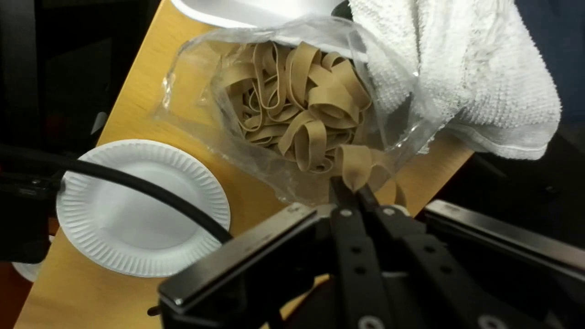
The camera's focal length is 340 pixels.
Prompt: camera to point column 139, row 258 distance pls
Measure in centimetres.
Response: about 50.4 cm

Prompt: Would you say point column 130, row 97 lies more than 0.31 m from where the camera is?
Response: yes

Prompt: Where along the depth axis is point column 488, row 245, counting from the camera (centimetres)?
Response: about 10.7 cm

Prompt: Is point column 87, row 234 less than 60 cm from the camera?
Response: yes

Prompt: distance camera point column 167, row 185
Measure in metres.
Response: about 0.456 m

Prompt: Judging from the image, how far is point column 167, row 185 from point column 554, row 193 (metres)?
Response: about 1.637 m

